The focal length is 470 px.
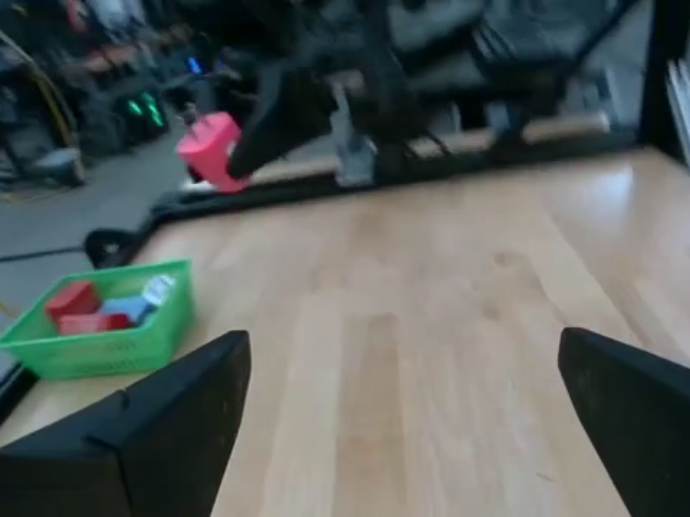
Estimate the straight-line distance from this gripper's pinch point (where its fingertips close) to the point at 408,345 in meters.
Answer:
0.299

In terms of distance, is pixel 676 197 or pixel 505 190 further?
pixel 505 190

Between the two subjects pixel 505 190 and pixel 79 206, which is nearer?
pixel 505 190

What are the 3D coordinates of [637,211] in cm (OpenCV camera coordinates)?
(32.6, -5.2, 50.5)

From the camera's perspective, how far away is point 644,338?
0.352 meters

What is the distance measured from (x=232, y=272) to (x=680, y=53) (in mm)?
613

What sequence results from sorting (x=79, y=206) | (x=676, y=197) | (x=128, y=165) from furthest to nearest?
1. (x=128, y=165)
2. (x=79, y=206)
3. (x=676, y=197)

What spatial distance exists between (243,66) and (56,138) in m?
4.734

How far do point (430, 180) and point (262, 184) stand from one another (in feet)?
0.881

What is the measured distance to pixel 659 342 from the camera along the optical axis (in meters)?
0.346

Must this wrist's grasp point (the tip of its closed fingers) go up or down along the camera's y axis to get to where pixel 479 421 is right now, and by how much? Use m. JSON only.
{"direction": "down", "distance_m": 0.094}

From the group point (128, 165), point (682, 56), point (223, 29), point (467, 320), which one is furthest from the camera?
point (128, 165)

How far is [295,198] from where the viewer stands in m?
0.702

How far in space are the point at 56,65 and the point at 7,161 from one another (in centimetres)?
93.2

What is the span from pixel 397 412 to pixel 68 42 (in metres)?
4.924

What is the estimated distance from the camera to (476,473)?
290 mm

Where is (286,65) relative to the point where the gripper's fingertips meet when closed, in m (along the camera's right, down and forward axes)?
(-0.051, -0.146, 0.196)

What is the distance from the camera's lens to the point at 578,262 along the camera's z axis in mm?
449

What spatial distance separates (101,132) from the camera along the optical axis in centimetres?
438.9

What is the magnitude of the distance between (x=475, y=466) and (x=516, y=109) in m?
0.741

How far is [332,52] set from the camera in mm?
296

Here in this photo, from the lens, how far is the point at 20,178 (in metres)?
4.035

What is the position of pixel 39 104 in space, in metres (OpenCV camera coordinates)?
(-2.626, -1.330, 4.078)

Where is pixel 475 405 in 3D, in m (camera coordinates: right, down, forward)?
(0.094, 0.107, 0.333)

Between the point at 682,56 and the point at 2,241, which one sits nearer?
the point at 682,56

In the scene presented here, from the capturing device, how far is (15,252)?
2.995 m

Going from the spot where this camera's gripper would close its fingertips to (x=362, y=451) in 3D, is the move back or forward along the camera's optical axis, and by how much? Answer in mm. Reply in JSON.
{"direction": "forward", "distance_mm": 212}
